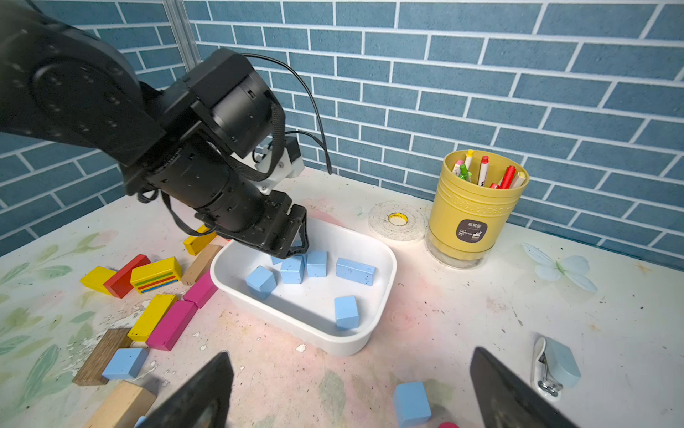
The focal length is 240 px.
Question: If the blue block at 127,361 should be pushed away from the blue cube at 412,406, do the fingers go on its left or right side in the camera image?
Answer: right

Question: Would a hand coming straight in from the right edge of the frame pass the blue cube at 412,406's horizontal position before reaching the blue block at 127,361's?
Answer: yes

